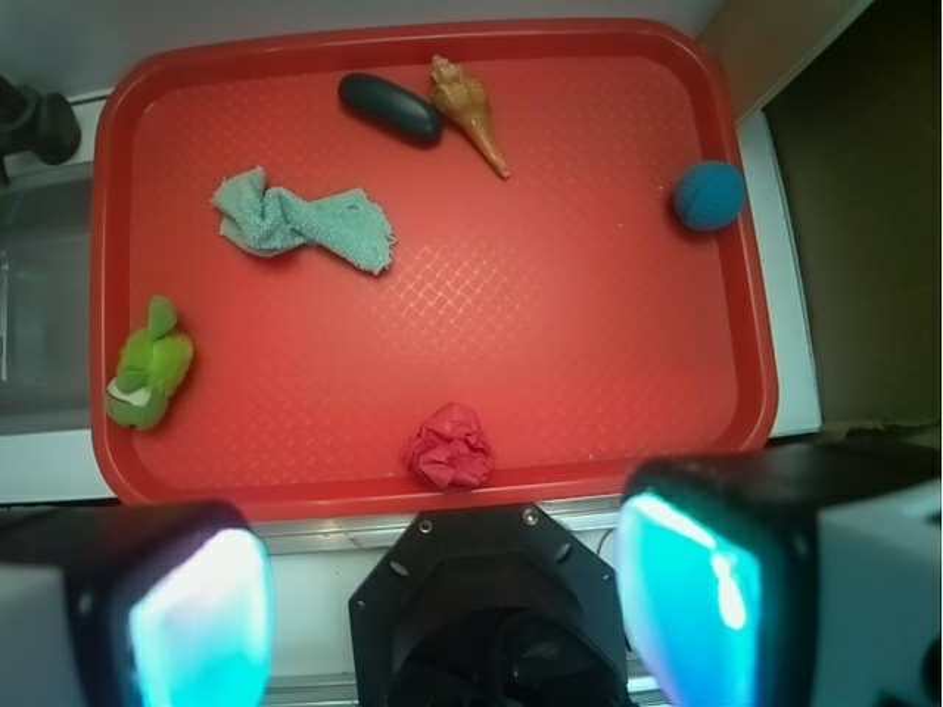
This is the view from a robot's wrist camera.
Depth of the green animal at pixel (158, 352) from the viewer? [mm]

255 mm

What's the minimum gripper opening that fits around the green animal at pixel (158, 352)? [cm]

3 cm

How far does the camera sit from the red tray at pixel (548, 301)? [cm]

29 cm

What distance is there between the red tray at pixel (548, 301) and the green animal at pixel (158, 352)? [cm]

22 cm

